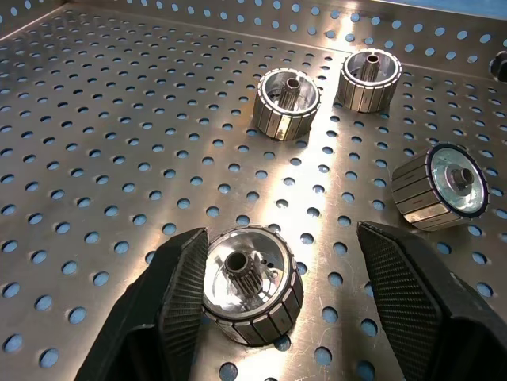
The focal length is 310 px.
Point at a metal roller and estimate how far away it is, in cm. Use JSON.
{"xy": [439, 188], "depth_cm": 13.0}
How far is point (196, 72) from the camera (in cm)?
22.1
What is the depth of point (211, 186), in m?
0.158
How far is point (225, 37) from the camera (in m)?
0.253
